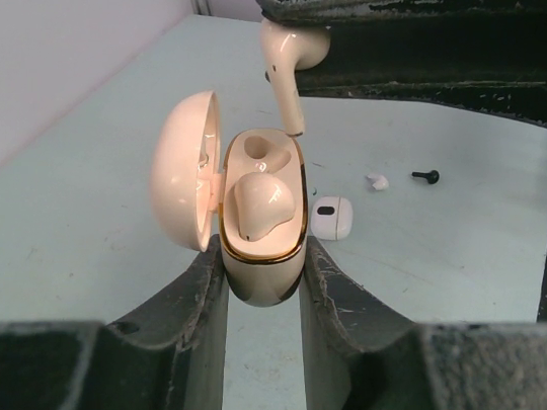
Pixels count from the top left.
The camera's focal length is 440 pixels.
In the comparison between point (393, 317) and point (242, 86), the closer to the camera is point (393, 317).
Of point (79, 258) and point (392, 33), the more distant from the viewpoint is point (79, 258).
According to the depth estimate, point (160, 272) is 0.479 meters from the camera.
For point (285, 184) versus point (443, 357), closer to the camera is point (443, 357).
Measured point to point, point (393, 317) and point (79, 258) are 0.496 meters apart.
